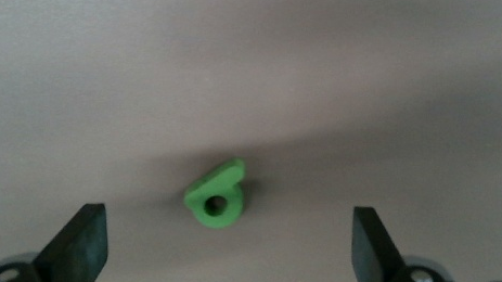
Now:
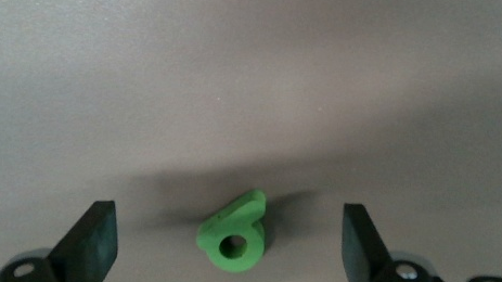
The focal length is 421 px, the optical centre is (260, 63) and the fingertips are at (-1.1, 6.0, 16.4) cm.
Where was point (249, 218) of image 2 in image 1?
[230, 181]
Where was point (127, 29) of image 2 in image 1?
[130, 18]
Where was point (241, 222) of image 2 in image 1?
[223, 185]
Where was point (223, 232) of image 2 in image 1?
[208, 193]
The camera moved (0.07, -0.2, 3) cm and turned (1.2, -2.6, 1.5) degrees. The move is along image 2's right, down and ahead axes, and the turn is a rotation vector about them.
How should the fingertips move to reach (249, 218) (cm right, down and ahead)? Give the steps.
In image 1: (230, 181)
Lens distortion: small
Corrected for the turn = (230, 181) rotated by (-1.2, 2.6, -1.5) degrees = (252, 191)
Shift in y = 191 - 218 = -27 px
Pixels from centre = 191 - 63 = 128 px
Depth = (focal length × move down - pixels from centre × move ahead) / shift = (421 × (-0.2) - 128 × 3) / (-27) = (-84.2 - 384) / (-27) = -468.2 / (-27) = 17.3 cm
Right of the camera = (x - centre x) × depth / focal length = (249 - 260) × 17.3 / 421 = -0.5 cm
Down from the camera = (y - centre y) × depth / focal length = (218 - 63) × 17.3 / 421 = 6.4 cm
Offset = (right, down, depth) - fingertips = (-0.5, 6.4, 17.3) - (-1.1, 6.0, 16.4) = (0.6, 0.4, 0.9) cm
Between the fingers? maybe
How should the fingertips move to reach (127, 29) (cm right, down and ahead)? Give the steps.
In image 1: (130, 18)
Lens distortion: small
Corrected for the turn = (130, 18) rotated by (-1.2, 2.6, -1.5) degrees = (150, 31)
Shift in x = 150 - 127 = 23 px
Pixels from centre = 150 - 260 = -110 px
Depth = (focal length × move right - pixels from centre × move ahead) / shift = (421 × 0.07 - (-110) × 3) / 23 = (29.47 - (-330)) / 23 = 359.47 / 23 = 15.6 cm
Right of the camera = (x - centre x) × depth / focal length = (127 - 260) × 15.6 / 421 = -4.9 cm
Down from the camera = (y - centre y) × depth / focal length = (29 - 63) × 15.6 / 421 = -1.3 cm
Offset = (right, down, depth) - fingertips = (-4.9, -1.3, 15.6) - (-1.1, 6.0, 16.4) = (-3.8, -7.3, -0.8) cm
Between the fingers? no
